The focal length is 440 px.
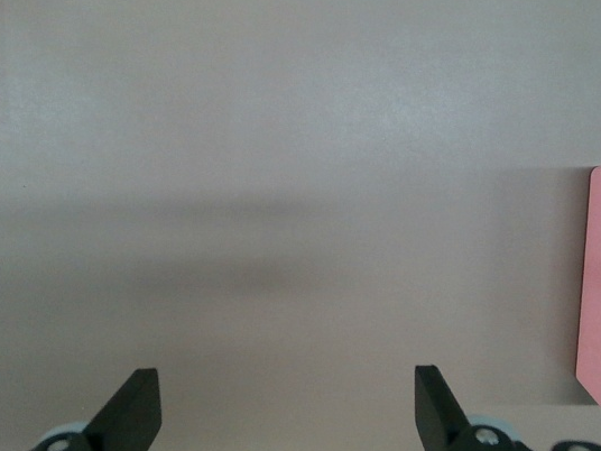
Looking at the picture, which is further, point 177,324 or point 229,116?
point 177,324

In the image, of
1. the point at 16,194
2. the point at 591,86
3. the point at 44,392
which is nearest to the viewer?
the point at 591,86

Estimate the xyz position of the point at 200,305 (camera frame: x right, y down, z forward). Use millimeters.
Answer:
(-138, 110, 606)

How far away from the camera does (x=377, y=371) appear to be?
0.61 m

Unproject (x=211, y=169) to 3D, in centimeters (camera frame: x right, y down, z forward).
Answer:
(-11.7, -7.3, 57.4)

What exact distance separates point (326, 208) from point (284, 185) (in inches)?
2.49

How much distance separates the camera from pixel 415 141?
55.2 centimetres

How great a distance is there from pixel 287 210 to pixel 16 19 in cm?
42.3

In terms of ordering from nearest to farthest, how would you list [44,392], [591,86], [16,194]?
[591,86] < [16,194] < [44,392]

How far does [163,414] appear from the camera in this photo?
637 millimetres

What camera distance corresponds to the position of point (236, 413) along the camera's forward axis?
0.63m

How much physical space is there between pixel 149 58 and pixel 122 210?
0.660 ft

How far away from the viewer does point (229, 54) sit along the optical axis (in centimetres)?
54.8

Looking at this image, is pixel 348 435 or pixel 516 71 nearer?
pixel 516 71

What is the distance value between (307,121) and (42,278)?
1.398 ft

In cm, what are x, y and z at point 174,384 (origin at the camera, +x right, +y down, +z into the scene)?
(-17.9, 22.6, 62.8)

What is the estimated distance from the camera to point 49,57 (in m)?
0.56

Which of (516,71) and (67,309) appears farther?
(67,309)

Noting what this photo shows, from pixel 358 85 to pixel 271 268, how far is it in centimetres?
26.5

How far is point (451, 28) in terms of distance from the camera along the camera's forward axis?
20.69 inches

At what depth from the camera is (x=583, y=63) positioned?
0.52m

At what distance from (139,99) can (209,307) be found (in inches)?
11.50

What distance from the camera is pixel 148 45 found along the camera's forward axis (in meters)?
0.55
